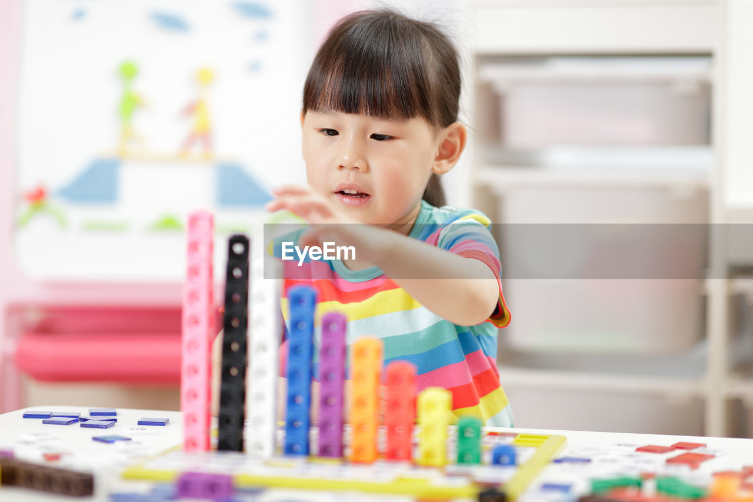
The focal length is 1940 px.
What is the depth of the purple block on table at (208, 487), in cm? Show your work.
Opposite edges: (176, 484), (233, 488)
Physical size ≈ 4.4 cm
Size in the image = √((233 - 176)² + (488 - 484)²) = 57 px
Depth = focal length × physical size / size in the image = 1940 × 4.4 / 57 = 149.8 cm
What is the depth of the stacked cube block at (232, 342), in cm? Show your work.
Opposite edges: (239, 235), (229, 451)
Physical size ≈ 17.9 cm
Size in the image = √((239 - 229)² + (451 - 235)²) = 216 px
Depth = focal length × physical size / size in the image = 1940 × 17.9 / 216 = 160.8 cm
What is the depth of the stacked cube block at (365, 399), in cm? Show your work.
Opposite edges: (366, 337), (363, 462)
Physical size ≈ 10.3 cm
Size in the image = √((366 - 363)² + (462 - 337)²) = 125 px
Depth = focal length × physical size / size in the image = 1940 × 10.3 / 125 = 159.9 cm
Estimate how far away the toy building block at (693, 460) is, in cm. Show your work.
Opposite edges: (666, 462), (715, 455)
Physical size ≈ 4.1 cm
Size in the image = √((715 - 666)² + (462 - 455)²) = 49 px
Depth = focal length × physical size / size in the image = 1940 × 4.1 / 49 = 162.3 cm
